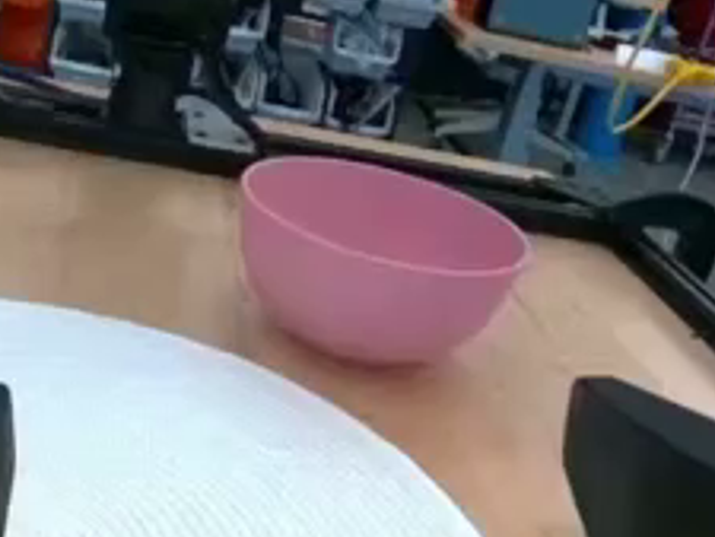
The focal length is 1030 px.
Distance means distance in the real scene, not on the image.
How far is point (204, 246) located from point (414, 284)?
0.19 m

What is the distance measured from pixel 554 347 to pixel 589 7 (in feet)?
6.48

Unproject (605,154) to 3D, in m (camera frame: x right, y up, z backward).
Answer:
(0.935, 0.446, -4.190)

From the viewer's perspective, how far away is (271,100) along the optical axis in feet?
7.97

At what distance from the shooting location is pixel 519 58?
2.39 meters

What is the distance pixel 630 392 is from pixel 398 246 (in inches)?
18.99

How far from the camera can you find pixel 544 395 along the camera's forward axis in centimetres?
55.0

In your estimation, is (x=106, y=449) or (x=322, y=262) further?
(x=322, y=262)

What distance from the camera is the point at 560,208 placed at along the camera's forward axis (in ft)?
2.70

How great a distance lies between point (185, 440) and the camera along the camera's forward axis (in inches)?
16.34

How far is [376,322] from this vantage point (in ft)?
1.60

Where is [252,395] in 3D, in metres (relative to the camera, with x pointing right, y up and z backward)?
(-0.048, -0.057, -0.464)

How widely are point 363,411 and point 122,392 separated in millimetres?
114

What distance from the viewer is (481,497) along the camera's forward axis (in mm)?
446

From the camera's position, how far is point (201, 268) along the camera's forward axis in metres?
0.58

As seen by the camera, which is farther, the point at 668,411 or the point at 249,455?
the point at 249,455

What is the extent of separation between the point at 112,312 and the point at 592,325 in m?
0.31

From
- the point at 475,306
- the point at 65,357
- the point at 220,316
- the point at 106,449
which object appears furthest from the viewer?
the point at 220,316

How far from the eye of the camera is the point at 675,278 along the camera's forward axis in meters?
0.74

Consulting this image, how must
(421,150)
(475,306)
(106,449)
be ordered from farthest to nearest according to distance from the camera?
(421,150) → (475,306) → (106,449)

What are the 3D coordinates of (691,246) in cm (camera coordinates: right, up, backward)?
(24.8, 1.8, -83.4)

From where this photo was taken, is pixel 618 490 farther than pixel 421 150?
No

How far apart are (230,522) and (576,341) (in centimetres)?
31.1
